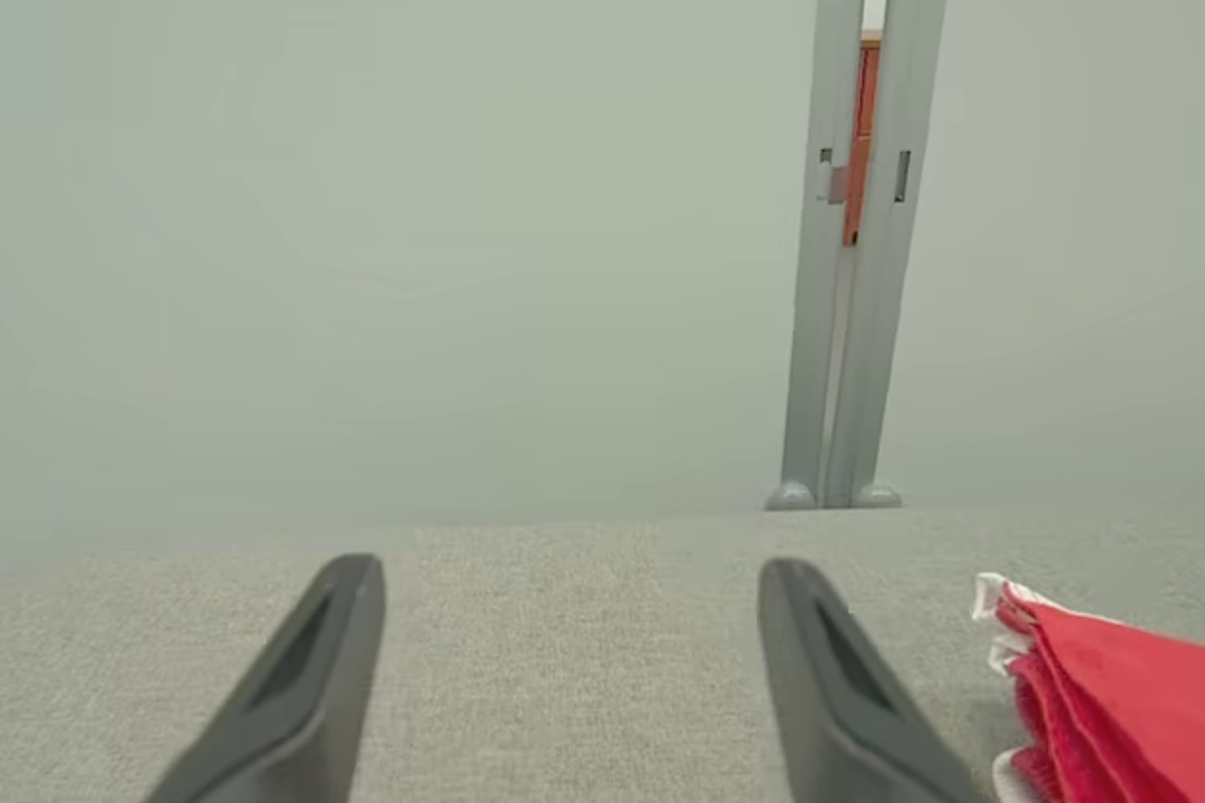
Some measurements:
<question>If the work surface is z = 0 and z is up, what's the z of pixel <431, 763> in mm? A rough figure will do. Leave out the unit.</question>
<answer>0</answer>
